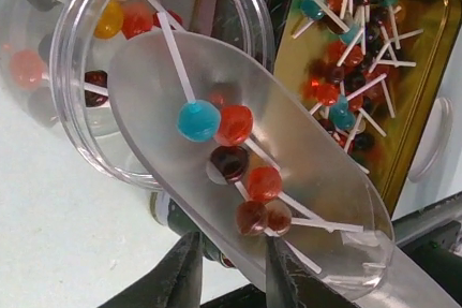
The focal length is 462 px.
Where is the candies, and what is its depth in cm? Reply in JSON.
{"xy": [242, 162], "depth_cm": 15.7}
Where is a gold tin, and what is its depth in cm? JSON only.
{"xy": [421, 60], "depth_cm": 31.6}
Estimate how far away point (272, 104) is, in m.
0.165
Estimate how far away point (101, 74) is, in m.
0.187
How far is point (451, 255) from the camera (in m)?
0.515
